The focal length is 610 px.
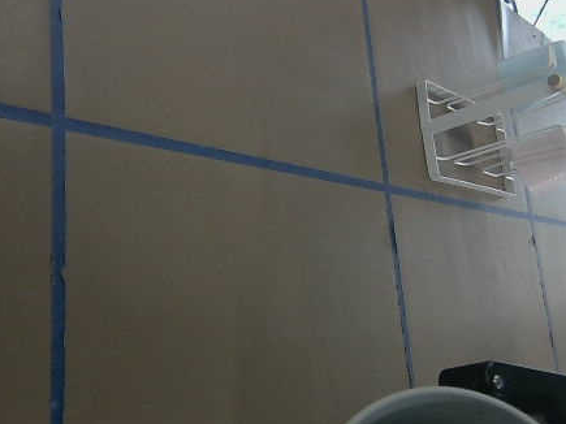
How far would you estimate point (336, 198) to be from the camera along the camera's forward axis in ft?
2.029

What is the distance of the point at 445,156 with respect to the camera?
2.653 ft

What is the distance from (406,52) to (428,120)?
9.6cm

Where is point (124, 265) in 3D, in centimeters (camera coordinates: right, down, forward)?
(-11.2, 3.8, 42.4)

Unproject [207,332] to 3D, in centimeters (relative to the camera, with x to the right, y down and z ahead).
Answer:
(-5.8, 9.2, 46.4)

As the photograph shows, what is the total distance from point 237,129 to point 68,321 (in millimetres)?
228

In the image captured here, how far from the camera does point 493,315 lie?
81.5cm

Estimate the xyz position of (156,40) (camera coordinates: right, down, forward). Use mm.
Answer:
(-102, -139, 487)

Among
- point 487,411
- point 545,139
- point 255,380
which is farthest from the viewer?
point 545,139

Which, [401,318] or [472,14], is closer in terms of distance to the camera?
[401,318]

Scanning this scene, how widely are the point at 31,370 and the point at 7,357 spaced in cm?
1.7

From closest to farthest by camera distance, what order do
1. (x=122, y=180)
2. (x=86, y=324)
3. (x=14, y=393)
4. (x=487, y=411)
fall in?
1. (x=487, y=411)
2. (x=14, y=393)
3. (x=86, y=324)
4. (x=122, y=180)

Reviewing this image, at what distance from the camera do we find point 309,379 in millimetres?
534

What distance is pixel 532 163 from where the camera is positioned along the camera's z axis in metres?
0.754

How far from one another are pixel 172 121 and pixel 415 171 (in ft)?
1.196

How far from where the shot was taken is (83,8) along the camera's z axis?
443mm

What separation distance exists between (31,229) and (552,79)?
21.85 inches

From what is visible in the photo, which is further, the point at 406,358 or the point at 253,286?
the point at 406,358

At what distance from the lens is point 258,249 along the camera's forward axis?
522 mm

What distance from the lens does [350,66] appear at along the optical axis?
0.687m

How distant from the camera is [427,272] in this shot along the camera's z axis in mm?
716

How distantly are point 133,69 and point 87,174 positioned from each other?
0.325 ft
